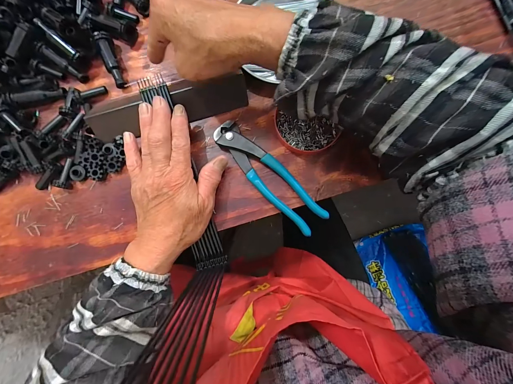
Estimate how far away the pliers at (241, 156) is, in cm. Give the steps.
Edges: (225, 121), (324, 219)
Real size parallel to the image plane: about 16.4 cm
Size in the image = sqrt((324 - 225)^2 + (219 - 121)^2) = 139 px
Focal length: about 240 px
Depth = focal length * real size / size in the image = 240 * 16.4 / 139 = 28.3 cm
